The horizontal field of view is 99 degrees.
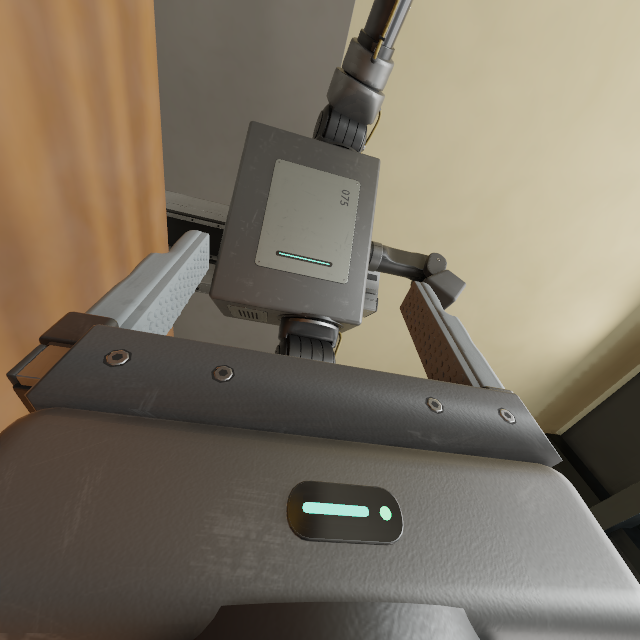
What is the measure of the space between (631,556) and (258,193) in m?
2.850

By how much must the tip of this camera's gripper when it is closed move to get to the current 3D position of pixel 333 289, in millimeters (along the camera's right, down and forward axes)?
(28, -30, 340)

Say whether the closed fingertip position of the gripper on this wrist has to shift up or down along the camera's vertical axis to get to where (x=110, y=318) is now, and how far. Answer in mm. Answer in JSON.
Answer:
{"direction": "down", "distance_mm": 25}

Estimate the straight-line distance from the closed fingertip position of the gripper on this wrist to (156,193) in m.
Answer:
0.215

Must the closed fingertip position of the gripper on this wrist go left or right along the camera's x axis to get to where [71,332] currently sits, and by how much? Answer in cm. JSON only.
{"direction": "left", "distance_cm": 5.8}

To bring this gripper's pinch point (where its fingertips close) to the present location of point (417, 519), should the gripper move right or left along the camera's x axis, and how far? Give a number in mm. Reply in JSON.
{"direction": "right", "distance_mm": 20}

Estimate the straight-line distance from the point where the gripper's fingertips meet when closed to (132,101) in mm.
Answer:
202

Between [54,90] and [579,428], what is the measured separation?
3148 millimetres

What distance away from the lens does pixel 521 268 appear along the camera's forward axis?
4.600 ft

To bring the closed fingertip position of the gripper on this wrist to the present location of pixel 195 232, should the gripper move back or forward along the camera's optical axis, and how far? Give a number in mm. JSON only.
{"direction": "back", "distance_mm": 20}

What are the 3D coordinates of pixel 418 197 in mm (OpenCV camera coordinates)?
(428, -533, 1189)

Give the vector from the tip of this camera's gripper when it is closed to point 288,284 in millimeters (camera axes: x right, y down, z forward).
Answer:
(-51, -37, 325)

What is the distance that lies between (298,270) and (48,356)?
431mm

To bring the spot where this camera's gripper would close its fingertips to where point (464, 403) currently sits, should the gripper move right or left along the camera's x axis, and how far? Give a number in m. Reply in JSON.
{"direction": "right", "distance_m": 0.040}

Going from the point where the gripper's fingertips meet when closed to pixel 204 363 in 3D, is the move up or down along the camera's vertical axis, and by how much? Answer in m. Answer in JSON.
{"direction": "down", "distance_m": 0.035}

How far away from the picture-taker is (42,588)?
3.0cm

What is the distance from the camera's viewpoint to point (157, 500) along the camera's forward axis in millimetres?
39

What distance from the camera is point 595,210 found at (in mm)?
1250

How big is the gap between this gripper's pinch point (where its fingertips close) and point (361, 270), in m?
0.372

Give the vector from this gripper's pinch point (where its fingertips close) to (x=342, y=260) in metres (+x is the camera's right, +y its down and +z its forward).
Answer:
(0.045, -0.084, 0.351)
